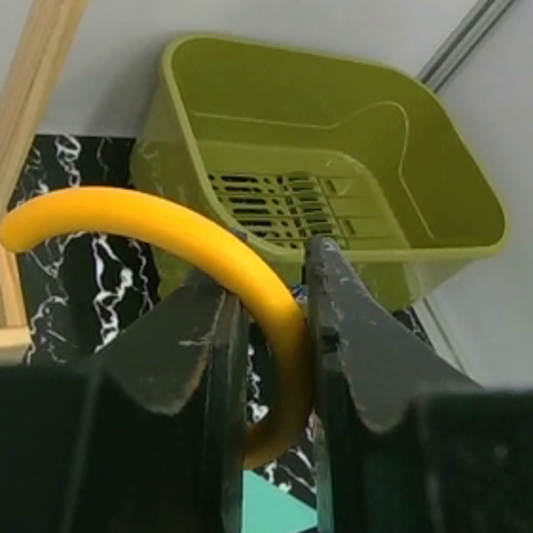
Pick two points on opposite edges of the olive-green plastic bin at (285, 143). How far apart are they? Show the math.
Real span ≈ 40.6 cm
Edges: (144, 126), (503, 216)
Span in pixels = sqrt((503 - 144)^2 + (216 - 126)^2) = 370 px
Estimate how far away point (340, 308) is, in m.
0.103
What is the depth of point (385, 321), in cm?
9.9
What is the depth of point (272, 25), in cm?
81.4
